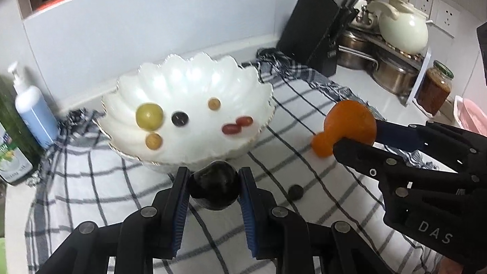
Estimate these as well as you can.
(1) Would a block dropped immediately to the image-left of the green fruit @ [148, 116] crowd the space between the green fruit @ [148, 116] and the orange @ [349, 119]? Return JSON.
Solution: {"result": "no"}
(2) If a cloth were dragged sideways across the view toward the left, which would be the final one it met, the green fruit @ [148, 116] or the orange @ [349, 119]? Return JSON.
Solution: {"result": "the green fruit"}
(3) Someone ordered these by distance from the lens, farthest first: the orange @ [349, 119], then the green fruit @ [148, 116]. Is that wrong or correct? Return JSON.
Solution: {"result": "wrong"}
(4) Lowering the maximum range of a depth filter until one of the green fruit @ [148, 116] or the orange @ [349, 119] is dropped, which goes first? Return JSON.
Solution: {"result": "the green fruit"}
